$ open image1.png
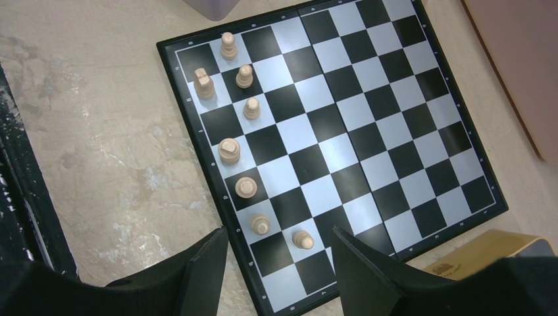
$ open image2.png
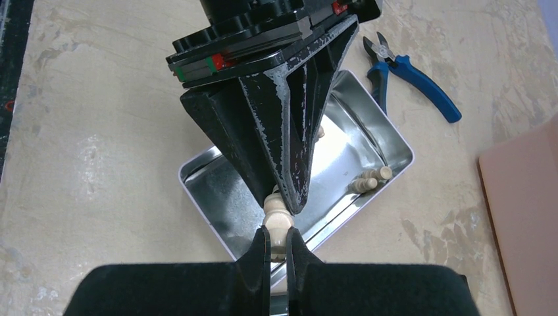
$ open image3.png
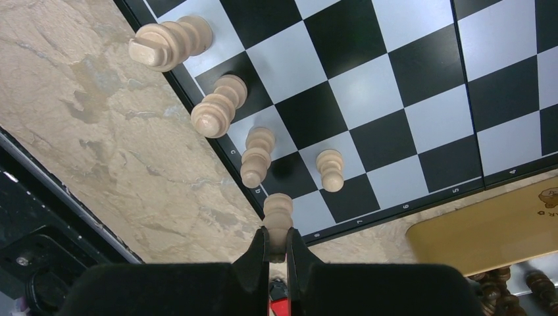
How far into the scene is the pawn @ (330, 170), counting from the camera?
15.4 centimeters
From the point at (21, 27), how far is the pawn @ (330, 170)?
19.0 centimeters
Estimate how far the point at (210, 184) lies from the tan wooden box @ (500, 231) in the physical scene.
19.5 centimeters
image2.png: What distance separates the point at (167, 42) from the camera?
29.3 centimeters
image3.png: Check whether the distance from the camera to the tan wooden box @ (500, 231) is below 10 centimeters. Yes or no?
No
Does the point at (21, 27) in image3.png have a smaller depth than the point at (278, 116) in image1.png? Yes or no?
Yes
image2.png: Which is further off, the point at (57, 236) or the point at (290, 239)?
The point at (57, 236)
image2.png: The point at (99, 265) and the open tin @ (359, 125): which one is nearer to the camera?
The point at (99, 265)
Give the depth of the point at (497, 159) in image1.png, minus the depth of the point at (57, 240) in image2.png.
10.2 centimeters
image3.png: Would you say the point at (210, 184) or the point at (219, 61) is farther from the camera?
The point at (210, 184)
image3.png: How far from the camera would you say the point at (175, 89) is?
15.6 centimeters
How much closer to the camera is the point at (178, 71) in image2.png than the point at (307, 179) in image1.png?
13.3 centimeters
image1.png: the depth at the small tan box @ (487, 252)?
27.5 centimeters
